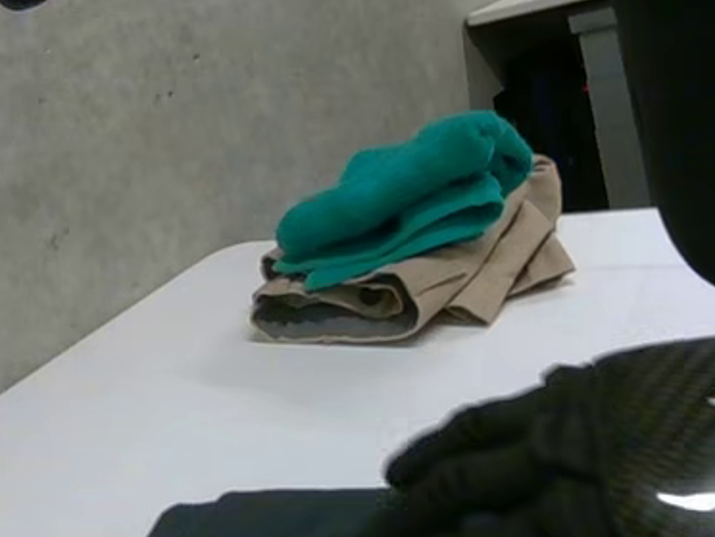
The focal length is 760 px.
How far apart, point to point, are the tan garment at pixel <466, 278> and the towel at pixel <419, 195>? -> About 7.2 centimetres
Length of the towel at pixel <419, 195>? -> About 22.5 centimetres
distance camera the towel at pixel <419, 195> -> About 58.4 centimetres
